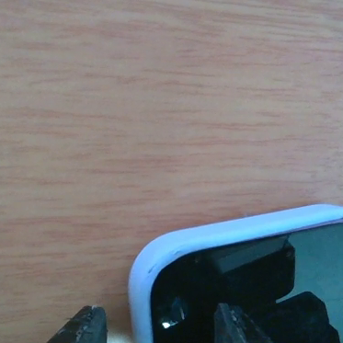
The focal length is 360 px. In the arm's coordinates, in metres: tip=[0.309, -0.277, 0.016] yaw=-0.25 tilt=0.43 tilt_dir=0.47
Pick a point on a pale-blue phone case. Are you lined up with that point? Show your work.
Pale-blue phone case: pixel (140, 285)
Where the gripper would land: (160, 327)
Gap right in the picture ≈ -0.007 m
Gap up in the picture ≈ 0.014 m
Picture right, in the arm's axes = (cos(yaw), sin(yaw)) = (cos(-0.25), sin(-0.25)) = (0.969, -0.247)
Picture up, in the arm's axes = (-sin(yaw), cos(yaw)) = (0.247, 0.969)
Move = gap right · picture right + gap up · picture up = -0.007 · (0.969, -0.247) + 0.014 · (0.247, 0.969) = (-0.003, 0.015) m
New position = tip + move = (0.309, -0.277) + (-0.003, 0.015) = (0.306, -0.262) m
Distance to move = √((-0.003)² + 0.015²) = 0.015 m
Lined up (within 0.02 m)? 0.015 < 0.02, so yes
